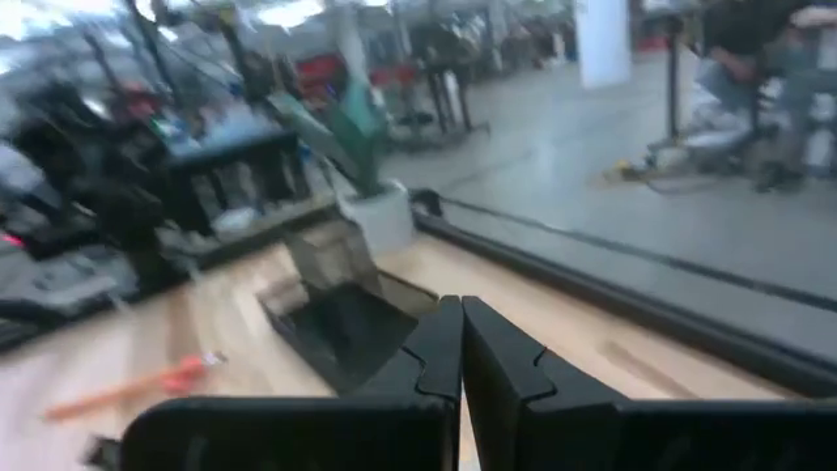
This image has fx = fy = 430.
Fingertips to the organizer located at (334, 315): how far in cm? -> 31.9 cm.
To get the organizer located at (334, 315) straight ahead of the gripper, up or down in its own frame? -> Down.
